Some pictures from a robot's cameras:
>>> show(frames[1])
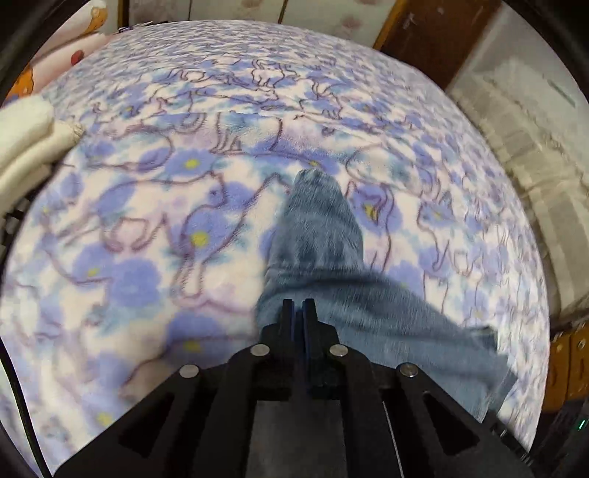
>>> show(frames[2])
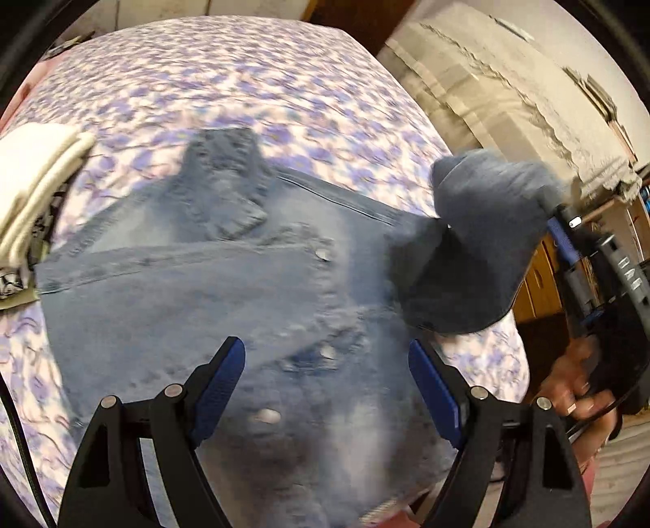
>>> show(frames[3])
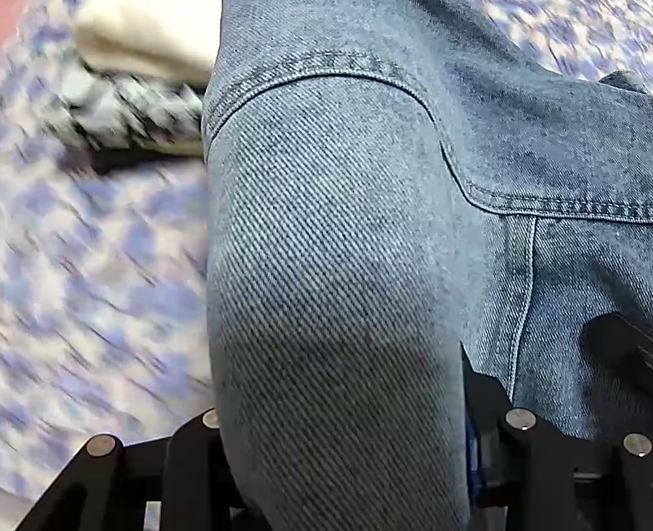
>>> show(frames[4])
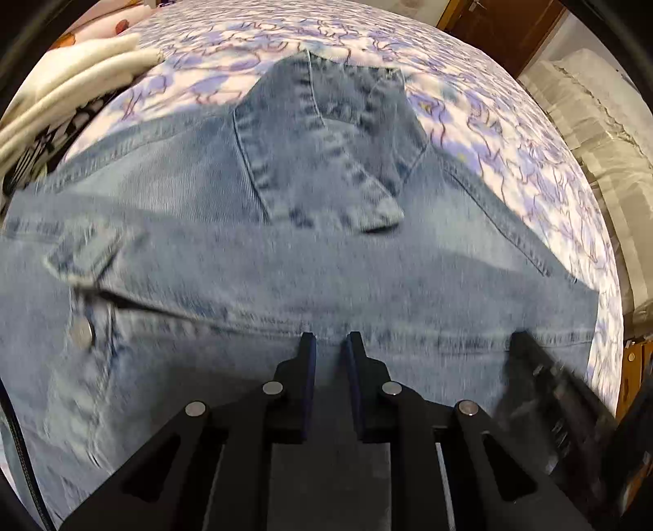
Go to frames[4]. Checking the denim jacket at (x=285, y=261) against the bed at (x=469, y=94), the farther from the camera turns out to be the bed.
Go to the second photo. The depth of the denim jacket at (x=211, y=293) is 270 mm.
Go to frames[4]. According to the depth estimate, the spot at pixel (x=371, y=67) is 168 mm from the camera.
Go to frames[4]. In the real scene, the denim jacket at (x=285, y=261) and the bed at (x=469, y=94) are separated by 406 mm, point to point.
